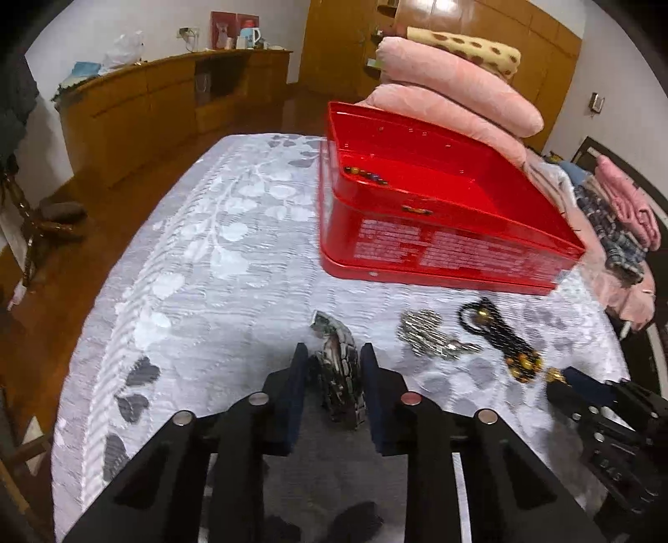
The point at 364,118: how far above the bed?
2.0 in

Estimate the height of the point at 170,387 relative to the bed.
0.0 in

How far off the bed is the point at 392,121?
2.2 in

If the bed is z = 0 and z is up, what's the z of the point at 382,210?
2.2 in

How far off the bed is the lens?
4.9 in

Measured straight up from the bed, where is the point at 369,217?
2.0 in

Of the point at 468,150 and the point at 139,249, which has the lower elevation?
The point at 139,249

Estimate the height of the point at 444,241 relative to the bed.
1.7 in

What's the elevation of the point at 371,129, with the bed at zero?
1.5 in

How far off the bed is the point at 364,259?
0.8 in

